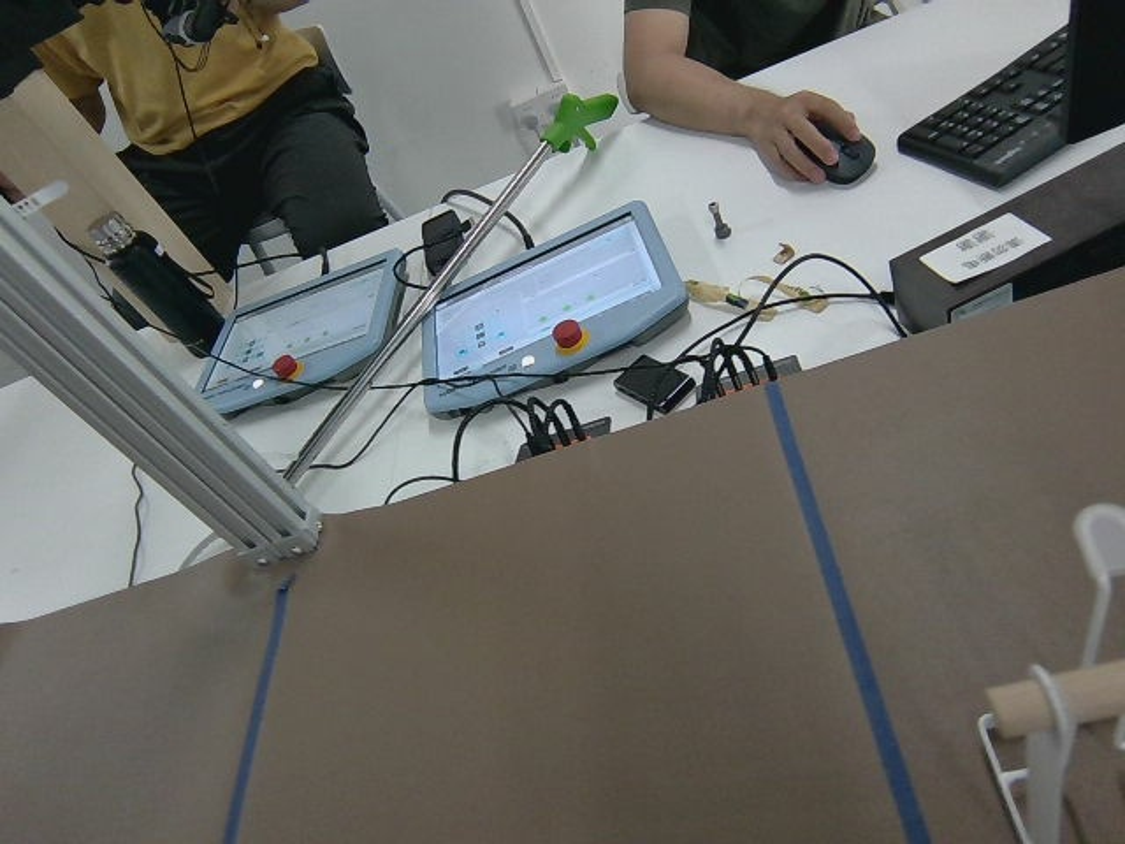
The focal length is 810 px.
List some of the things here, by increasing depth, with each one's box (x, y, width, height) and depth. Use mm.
1. aluminum profile post: [0, 202, 320, 362]; 489 mm
2. black box: [889, 144, 236, 188]; 621 mm
3. black keyboard: [898, 26, 169, 160]; 803 mm
4. metal rod with green tip: [283, 93, 336, 391]; 1050 mm
5. black power adapter: [422, 209, 47, 67]; 1110 mm

